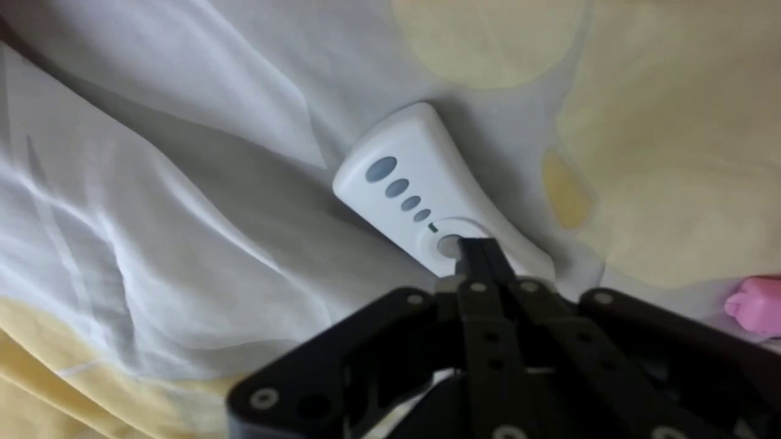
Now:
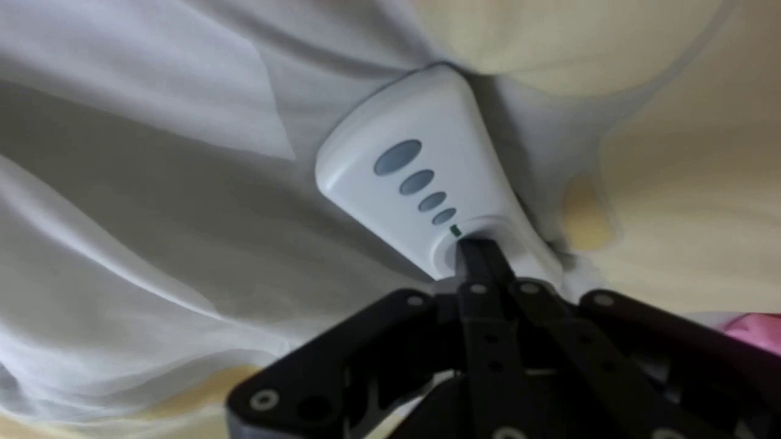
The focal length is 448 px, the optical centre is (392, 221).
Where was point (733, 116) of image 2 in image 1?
[634, 89]
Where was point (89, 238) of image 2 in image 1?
[201, 200]
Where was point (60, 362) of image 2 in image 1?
[169, 300]
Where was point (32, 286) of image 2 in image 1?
[162, 233]
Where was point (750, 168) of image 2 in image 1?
[669, 132]
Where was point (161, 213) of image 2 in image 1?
[245, 199]
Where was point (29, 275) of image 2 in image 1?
[162, 224]
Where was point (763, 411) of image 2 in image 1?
on the gripper
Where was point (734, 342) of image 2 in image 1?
on the gripper
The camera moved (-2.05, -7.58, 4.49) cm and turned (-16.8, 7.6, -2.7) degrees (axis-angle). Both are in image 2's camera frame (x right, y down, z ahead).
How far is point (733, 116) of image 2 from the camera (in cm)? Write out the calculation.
Same point in image 1: (634, 89)
Lens distortion: small
With the camera's turn undone = (634, 89) rotated by (16.8, -7.6, 2.7) degrees = (598, -45)
Parallax in y = -45 - 116 = -161 px
Pixels from centre = -45 - 221 = -266 px
Depth = (focal length * move down - pixels from centre * move ahead) / parallax = (448 * (-7.58) - (-266) * 4.49) / (-161) = (-3395.84 - (-1194.34)) / (-161) = -2201.5 / (-161) = 13.7 cm
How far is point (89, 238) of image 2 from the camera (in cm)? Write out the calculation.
Same point in image 1: (201, 200)
Lens distortion: small
With the camera's turn undone = (201, 200) rotated by (16.8, -7.6, 2.7) degrees = (115, 43)
Parallax in y = 43 - 238 = -195 px
Pixels from centre = 43 - 221 = -178 px
Depth = (focal length * move down - pixels from centre * move ahead) / parallax = (448 * (-7.58) - (-178) * 4.49) / (-195) = (-3395.84 - (-799.22)) / (-195) = -2596.62 / (-195) = 13.3 cm
